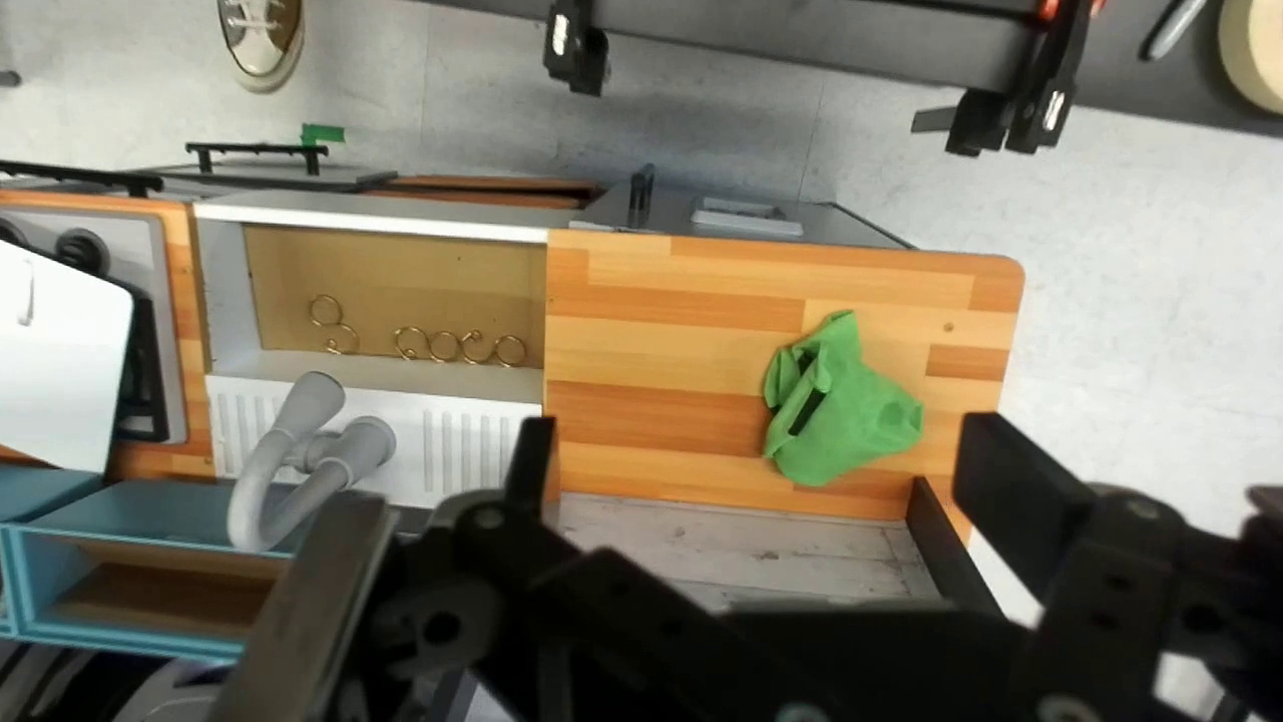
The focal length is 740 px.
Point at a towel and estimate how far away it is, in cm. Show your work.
Pixel: (853, 419)
Edge pixels: (787, 345), (866, 464)
Apparent size = sqrt((866 - 787)**2 + (464 - 345)**2) = 143 px
True size ~ 12.8 cm
Distance from the camera = focal length * true size / apparent size = 740 * 12.8 / 143 = 66.2 cm
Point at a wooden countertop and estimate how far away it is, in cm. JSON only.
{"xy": [662, 361], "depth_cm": 66.0}
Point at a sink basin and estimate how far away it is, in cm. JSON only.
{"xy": [400, 292], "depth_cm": 76.0}
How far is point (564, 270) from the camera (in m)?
0.64
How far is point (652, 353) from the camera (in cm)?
65.8
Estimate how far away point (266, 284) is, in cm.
77.0
